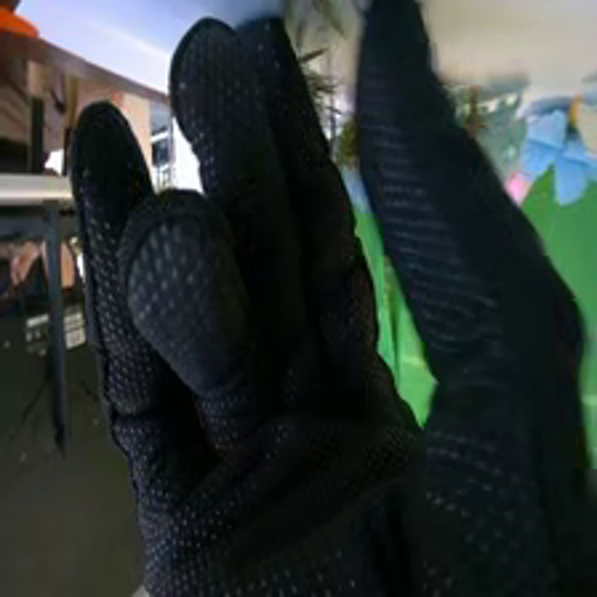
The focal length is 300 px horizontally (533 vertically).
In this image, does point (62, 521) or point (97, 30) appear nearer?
point (97, 30)

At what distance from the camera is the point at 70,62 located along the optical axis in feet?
0.383

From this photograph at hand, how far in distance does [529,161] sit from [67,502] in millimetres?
614

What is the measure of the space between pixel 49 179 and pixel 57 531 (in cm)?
30.0

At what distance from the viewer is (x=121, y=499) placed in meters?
0.514

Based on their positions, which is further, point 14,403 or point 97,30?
point 14,403

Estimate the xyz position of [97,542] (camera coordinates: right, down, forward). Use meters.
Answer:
(-0.333, 0.226, 0.487)

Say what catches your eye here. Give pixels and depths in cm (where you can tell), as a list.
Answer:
- palm [307, 494]
- blue flower [558, 150]: 17.1 cm

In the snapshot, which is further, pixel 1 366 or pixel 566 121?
pixel 1 366

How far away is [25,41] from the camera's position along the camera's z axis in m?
0.104

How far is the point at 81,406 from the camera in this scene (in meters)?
0.473

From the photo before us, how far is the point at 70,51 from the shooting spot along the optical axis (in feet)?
0.366

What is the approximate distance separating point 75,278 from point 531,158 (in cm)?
58.0

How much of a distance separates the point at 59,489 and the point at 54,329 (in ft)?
0.476

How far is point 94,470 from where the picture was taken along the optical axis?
0.485 meters

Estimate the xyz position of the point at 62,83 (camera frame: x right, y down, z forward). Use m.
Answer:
(-0.472, -0.236, 0.589)

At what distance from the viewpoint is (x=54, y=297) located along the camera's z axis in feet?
1.338

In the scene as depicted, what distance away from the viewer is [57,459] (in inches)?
17.76
